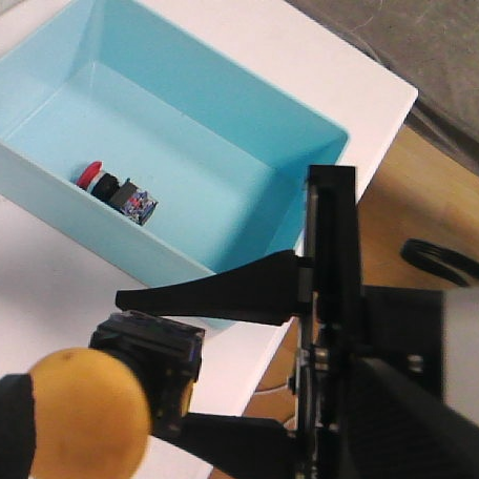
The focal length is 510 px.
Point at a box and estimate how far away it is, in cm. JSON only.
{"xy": [110, 84], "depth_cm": 59.9}
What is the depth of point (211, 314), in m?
0.197
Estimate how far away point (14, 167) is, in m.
0.444
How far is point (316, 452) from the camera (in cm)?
18.2
